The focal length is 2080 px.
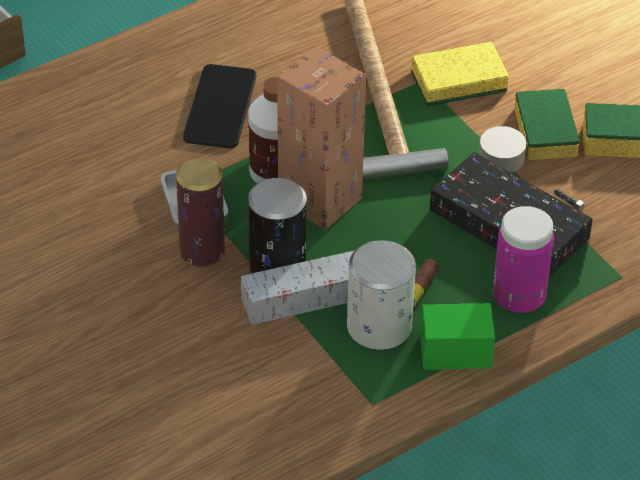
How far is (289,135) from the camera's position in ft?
7.938

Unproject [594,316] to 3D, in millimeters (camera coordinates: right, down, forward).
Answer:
(316, 88, 2394)

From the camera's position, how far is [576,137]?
2559mm

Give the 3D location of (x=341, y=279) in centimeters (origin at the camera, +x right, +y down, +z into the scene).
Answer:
(2.5, 4.5, 237.4)

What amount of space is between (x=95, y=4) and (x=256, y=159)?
5.707 ft

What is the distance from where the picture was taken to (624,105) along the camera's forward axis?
2.587 meters

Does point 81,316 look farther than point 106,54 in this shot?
No

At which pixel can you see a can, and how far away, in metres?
(276,224), 2.337 metres

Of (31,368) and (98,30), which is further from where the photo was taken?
(98,30)

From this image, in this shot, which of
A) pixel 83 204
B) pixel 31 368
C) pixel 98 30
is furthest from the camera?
pixel 98 30

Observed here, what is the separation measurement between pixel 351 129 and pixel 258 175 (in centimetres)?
16.7

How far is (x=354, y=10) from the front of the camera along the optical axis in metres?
2.725

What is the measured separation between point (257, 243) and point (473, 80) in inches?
16.64

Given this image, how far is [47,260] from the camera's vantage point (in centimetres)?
244.6

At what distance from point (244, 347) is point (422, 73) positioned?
48.6cm

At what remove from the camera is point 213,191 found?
235.4 cm

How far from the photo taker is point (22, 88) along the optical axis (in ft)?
8.700

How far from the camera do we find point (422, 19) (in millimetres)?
2753
